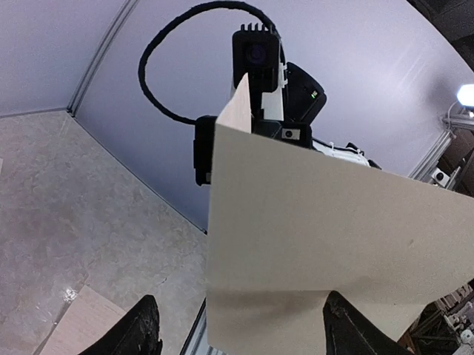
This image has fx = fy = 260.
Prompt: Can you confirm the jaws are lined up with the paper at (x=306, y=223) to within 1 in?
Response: no

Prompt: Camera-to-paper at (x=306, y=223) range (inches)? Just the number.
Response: 3.2

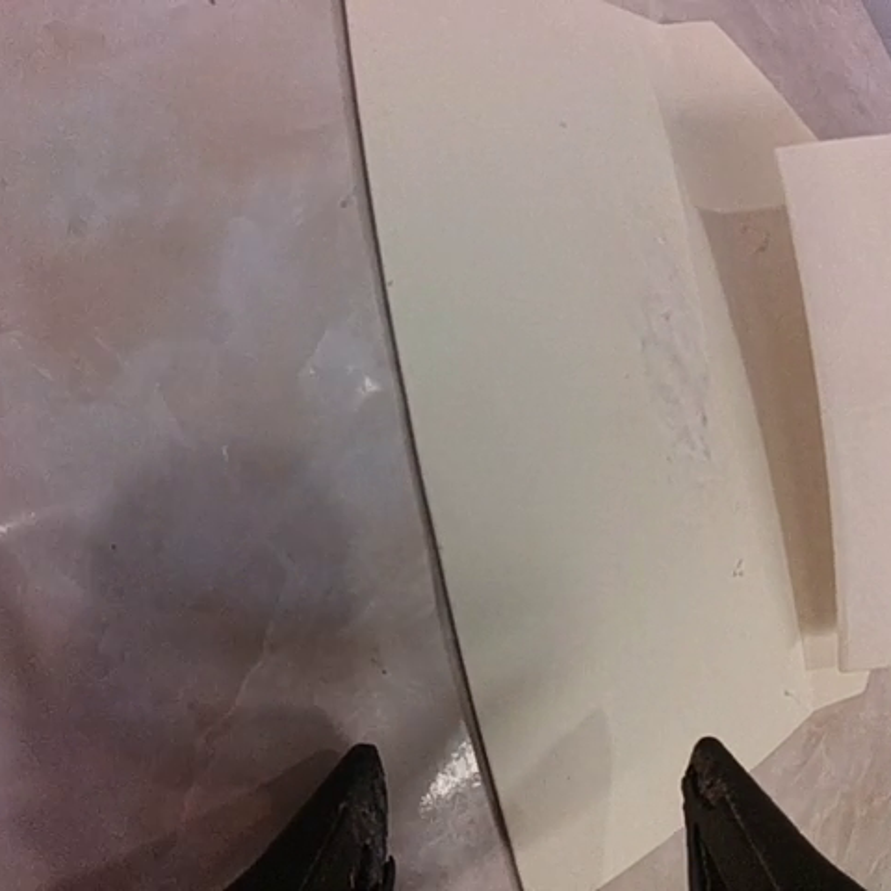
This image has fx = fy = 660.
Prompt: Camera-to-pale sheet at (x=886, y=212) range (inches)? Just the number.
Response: 5.4

